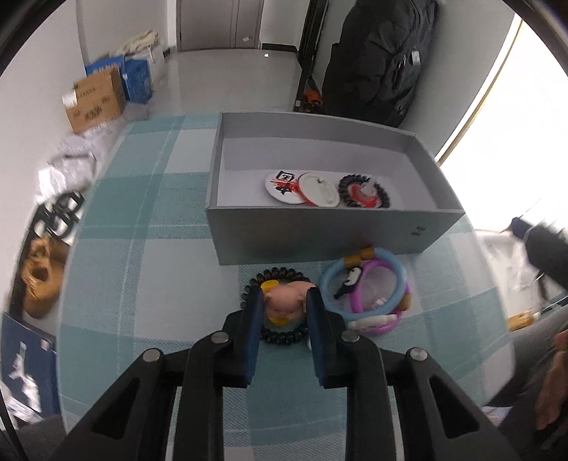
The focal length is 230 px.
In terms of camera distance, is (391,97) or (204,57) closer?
(391,97)

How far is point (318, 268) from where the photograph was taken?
0.525ft

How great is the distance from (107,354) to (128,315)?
34mm

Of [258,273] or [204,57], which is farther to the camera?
[204,57]

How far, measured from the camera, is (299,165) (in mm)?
202

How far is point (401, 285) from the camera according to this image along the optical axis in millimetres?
125

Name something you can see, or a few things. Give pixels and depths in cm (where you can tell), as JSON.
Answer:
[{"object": "desk", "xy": [143, 260], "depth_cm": 14.1}, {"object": "black bead bracelet", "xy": [274, 275]}]

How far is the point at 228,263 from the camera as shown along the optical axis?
0.487ft

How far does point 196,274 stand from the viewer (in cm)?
14.4

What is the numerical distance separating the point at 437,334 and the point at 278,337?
132mm

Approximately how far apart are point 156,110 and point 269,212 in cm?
123.2

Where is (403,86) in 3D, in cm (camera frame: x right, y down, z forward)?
(25.1, -30.8, 35.8)

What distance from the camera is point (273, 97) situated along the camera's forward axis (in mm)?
1121

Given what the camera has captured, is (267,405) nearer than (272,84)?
Yes

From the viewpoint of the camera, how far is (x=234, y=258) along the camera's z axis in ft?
0.472

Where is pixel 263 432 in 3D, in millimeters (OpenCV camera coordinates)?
(-12, 119, 94)

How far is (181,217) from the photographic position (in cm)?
16.5

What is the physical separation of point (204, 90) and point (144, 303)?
1.350m
